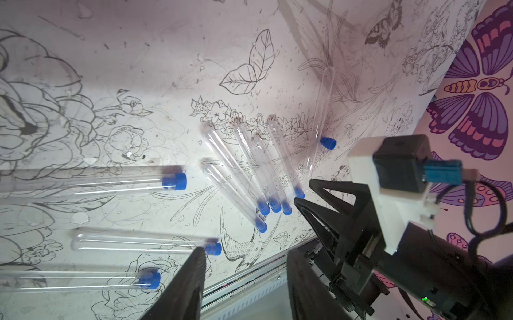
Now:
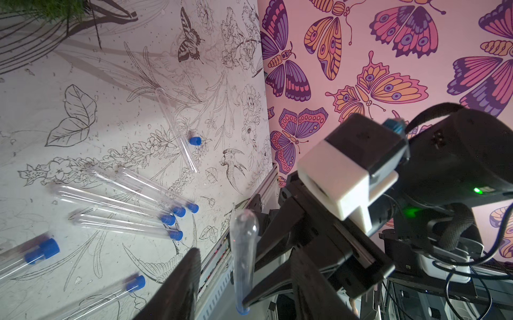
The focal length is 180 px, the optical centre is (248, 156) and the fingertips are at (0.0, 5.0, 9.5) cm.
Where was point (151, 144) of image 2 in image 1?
[290, 125]
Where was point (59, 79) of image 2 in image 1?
[261, 19]
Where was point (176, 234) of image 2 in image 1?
[262, 224]
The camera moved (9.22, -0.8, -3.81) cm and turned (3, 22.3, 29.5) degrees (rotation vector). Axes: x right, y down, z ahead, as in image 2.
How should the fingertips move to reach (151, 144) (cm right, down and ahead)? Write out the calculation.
Match in image 1: (290, 125)
Lens distortion: small
Without the rotation = (290, 125) rotated by (-3, -22.3, -29.5) degrees = (204, 136)
Shift in x = 204 - 151 = 53 px
Pixels from centre = 204 - 248 = -44 px
Depth = (focal length × move right - pixels from centre × move ahead) / shift = (180 × 9.22 - (-44) × (-3.81)) / 53 = (1659.6 - 167.64) / 53 = 1491.96 / 53 = 28.2 cm
Right of the camera = (x - centre x) × depth / focal length = (151 - 248) × 28.2 / 180 = -15.2 cm
Down from the camera = (y - centre y) × depth / focal length = (144 - 156) × 28.2 / 180 = -1.9 cm
From the fingertips = (right, down, depth) - fingertips = (-15.2, -1.9, 28.2) - (0.0, 5.0, 9.5) = (-15.2, -6.9, 18.7) cm
Between the fingers? no
